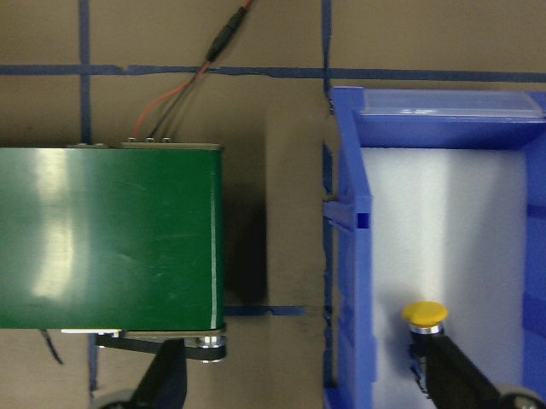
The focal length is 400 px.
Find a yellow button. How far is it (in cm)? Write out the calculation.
Pixel: (423, 314)
Edges: (402, 314), (448, 314)
Size in the image = 448 − 402 = 46 px
Physical size ≈ 3.9 cm
Distance from the camera = focal length × physical size / size in the image = 400 × 3.9 / 46 = 33.9 cm
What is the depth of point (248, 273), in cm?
40.4
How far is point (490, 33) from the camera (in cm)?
39.7
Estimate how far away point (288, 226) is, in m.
0.403
